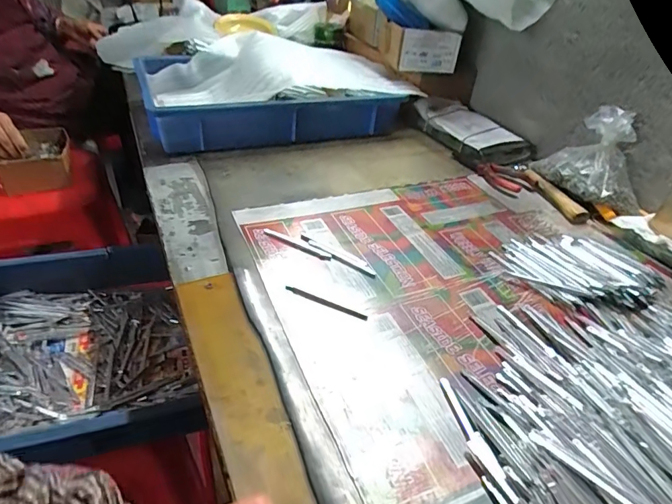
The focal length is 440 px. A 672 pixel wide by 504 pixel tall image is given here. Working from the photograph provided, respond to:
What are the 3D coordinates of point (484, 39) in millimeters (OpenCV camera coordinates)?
(265, -378, 778)

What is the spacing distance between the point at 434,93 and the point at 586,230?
1.304 ft

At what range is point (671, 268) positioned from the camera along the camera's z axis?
1.720 feet

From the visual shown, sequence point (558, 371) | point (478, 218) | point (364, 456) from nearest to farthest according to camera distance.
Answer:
point (364, 456), point (558, 371), point (478, 218)

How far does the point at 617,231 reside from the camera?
0.58 meters

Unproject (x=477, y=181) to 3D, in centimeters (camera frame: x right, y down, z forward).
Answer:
(22.0, -10.9, 68.0)

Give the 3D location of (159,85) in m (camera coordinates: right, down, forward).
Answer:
(-0.338, -0.318, 0.837)

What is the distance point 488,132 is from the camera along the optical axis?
29.79 inches

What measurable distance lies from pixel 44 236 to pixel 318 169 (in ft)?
1.94

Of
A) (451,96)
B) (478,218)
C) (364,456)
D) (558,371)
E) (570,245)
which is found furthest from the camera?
(451,96)

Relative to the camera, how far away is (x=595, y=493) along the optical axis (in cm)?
28.1

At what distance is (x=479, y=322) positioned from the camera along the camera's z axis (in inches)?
16.94

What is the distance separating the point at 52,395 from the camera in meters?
0.50

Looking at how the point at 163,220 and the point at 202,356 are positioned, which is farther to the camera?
the point at 163,220

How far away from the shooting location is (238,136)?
2.229 ft

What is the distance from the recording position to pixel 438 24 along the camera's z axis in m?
0.75

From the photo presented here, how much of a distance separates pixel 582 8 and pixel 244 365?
26.58 inches

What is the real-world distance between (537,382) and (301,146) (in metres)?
0.51

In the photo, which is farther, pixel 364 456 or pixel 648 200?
pixel 648 200

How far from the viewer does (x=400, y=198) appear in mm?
616

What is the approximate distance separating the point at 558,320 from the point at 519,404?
0.417 feet

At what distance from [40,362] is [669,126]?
851 mm
